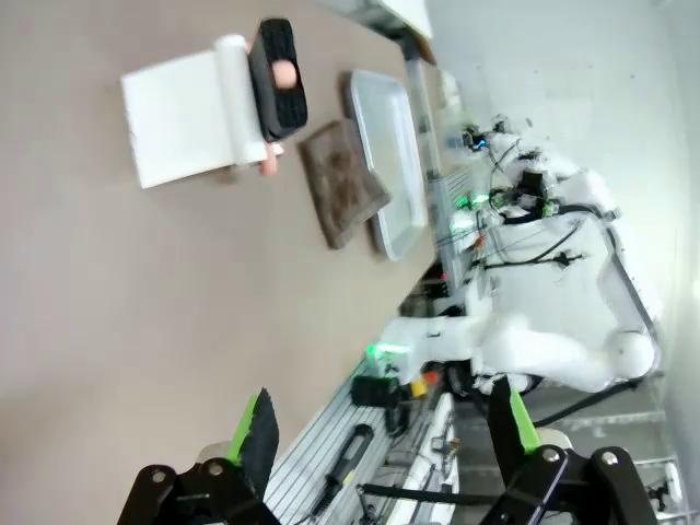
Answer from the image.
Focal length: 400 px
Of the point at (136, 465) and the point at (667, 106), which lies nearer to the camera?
The point at (136, 465) is closer.
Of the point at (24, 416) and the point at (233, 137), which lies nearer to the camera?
The point at (24, 416) is closer.
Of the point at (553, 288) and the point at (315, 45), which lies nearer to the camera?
The point at (315, 45) is closer.
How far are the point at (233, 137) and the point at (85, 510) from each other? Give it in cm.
Somewhere around 32.4 centimeters.
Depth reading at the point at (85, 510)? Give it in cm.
Around 21.7 centimeters.
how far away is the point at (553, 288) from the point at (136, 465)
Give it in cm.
It comes to 385.4 centimeters.
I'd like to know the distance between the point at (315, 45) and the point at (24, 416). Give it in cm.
61.9 centimeters
